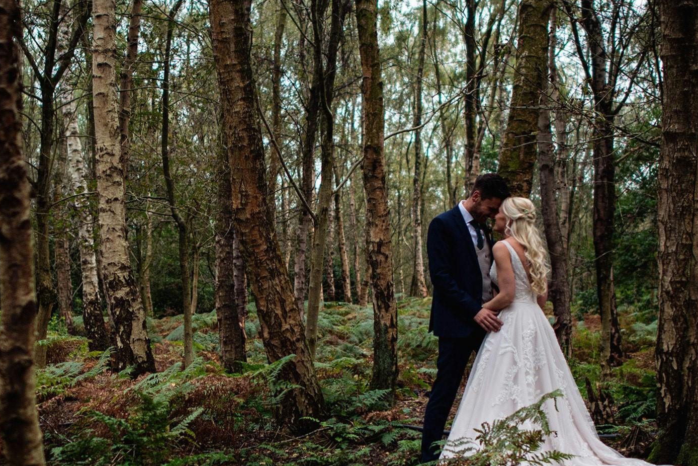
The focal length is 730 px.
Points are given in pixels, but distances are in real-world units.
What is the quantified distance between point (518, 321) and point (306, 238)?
11063mm

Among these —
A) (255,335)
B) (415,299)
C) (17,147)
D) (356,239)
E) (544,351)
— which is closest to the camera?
(17,147)

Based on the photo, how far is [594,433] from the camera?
5.56m

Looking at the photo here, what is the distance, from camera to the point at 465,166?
16.2 metres

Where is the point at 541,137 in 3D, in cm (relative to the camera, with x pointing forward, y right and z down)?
(971, 231, -114)

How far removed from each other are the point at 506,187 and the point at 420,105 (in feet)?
76.1

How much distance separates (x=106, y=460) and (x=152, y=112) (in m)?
10.3

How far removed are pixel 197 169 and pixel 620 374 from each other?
35.0 ft

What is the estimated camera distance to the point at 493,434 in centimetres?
454

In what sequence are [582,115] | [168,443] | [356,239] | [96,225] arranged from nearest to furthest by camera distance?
[168,443]
[582,115]
[96,225]
[356,239]

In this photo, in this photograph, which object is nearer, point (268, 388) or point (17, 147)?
point (17, 147)

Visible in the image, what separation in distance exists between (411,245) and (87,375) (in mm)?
32658

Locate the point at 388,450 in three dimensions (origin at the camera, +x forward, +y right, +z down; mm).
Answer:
(5984, 308, 1800)

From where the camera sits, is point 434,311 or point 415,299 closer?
point 434,311

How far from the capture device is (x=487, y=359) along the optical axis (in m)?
5.79

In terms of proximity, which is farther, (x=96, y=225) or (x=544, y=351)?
(x=96, y=225)

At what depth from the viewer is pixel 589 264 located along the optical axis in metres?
12.4

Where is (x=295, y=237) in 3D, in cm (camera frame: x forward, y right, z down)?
(1873, -144, 14)

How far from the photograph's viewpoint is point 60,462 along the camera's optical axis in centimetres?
502

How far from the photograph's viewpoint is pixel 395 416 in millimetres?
6546

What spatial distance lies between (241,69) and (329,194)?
9.71ft

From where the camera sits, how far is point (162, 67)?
55.1 feet

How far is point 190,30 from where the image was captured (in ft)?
51.1
